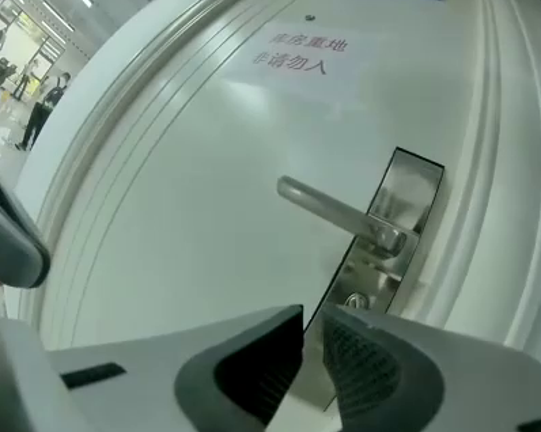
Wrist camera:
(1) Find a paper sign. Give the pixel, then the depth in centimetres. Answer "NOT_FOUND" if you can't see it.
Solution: column 309, row 52, 31.9 centimeters
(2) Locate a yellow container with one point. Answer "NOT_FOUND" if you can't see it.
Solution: NOT_FOUND
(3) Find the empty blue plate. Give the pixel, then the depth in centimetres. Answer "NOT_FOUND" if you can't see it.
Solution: NOT_FOUND
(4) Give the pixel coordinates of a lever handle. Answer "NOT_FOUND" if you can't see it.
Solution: column 332, row 208
